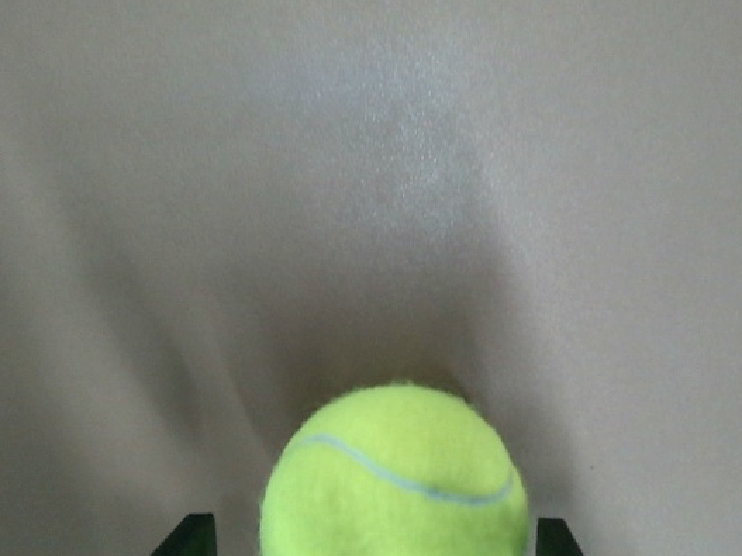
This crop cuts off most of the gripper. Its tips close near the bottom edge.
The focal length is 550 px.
Tell me the distance from the viewpoint to the yellow-green tennis ball. -> Looks like 10.6 centimeters.
The gripper needs to line up with the yellow-green tennis ball; what side-to-side move does that take? -> Just about 0.6 centimeters right.
